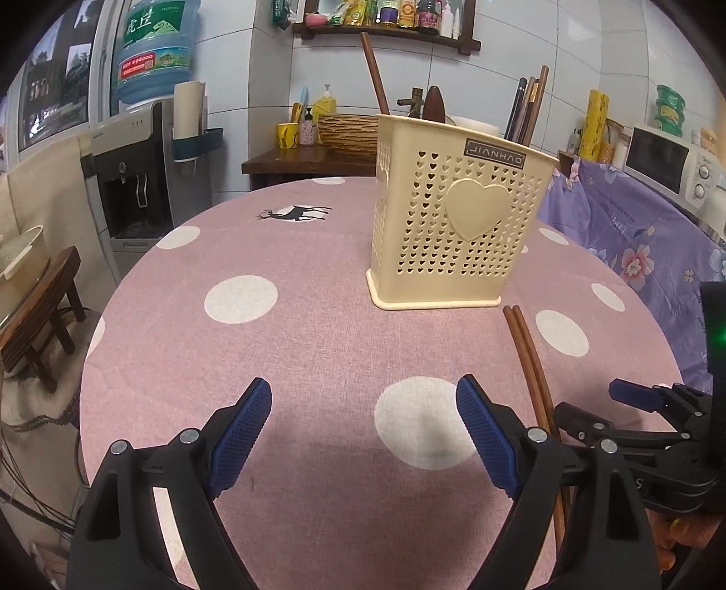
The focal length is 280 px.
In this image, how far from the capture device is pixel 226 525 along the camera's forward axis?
96 millimetres

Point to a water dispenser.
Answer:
(135, 181)

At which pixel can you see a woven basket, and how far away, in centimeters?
[349,132], 70.2 centimeters

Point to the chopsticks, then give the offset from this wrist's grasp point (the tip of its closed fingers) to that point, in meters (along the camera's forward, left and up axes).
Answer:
(531, 363), offset (0.067, -0.139, -0.014)

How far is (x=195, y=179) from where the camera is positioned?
719 mm

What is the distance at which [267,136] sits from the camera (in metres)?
0.85

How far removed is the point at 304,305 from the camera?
0.23 m

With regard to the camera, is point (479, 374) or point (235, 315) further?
point (235, 315)

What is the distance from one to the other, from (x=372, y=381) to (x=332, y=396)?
1.16 inches

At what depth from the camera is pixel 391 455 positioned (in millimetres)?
141

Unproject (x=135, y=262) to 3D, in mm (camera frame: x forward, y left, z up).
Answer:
(698, 770, 144)

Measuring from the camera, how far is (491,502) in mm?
116

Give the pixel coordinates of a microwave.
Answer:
(667, 164)

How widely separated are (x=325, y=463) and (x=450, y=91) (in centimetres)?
130.4

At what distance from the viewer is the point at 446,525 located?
0.11 m

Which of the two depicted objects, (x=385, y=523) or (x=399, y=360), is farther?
(x=399, y=360)

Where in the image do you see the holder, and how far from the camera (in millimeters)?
[458,218], 188 millimeters

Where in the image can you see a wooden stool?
(41, 317)

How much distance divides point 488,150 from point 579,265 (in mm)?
359

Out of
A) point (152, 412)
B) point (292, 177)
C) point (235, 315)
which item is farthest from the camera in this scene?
point (292, 177)

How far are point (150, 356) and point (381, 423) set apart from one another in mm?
183

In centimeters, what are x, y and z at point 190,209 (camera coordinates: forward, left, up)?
(74.4, 56.4, 30.9)

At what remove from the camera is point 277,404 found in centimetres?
16.1
